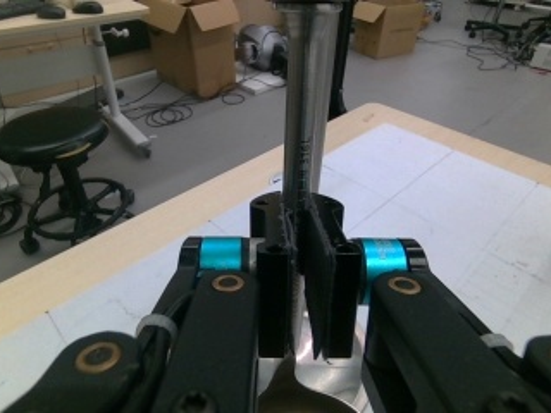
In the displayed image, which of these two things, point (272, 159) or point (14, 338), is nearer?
point (14, 338)

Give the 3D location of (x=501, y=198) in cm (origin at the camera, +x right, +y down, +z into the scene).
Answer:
(30.8, -1.1, 52.3)

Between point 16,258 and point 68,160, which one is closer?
point 68,160

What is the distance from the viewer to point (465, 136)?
2.228ft

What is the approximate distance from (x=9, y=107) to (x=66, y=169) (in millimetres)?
957

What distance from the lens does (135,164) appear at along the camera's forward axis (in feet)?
5.672

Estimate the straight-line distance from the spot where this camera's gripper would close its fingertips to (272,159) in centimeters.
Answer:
48.4

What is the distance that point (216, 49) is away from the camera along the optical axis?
218.1 centimetres

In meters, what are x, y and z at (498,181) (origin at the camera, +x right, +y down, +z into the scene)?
(0.322, -0.036, 0.555)

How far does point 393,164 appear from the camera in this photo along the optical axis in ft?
1.907

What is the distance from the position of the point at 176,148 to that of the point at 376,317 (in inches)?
73.91

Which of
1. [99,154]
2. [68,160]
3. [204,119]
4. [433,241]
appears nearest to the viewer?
[433,241]

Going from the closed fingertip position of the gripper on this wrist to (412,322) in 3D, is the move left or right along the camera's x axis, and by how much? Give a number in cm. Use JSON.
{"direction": "right", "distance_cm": 1.8}

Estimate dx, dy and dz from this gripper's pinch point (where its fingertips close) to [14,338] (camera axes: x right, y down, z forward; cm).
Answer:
(-24.3, 11.3, 21.4)

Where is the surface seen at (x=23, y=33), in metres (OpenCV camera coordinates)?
(-0.834, -0.573, 1.184)

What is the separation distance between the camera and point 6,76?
1588mm

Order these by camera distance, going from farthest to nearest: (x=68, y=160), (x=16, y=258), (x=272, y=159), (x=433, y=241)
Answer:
1. (x=16, y=258)
2. (x=68, y=160)
3. (x=272, y=159)
4. (x=433, y=241)

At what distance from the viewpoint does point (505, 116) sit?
2.259 meters

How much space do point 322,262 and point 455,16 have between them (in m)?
4.992

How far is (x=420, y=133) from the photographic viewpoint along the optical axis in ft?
2.278

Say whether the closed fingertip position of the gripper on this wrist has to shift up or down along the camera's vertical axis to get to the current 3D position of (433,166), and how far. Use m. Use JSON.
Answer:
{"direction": "up", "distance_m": 0.069}

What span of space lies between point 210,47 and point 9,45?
100.4 cm

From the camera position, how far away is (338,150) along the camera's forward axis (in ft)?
1.992

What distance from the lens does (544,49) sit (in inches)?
111.88

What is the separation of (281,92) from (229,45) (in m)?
0.430

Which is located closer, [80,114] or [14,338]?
[14,338]

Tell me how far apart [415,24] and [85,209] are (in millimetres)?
2847
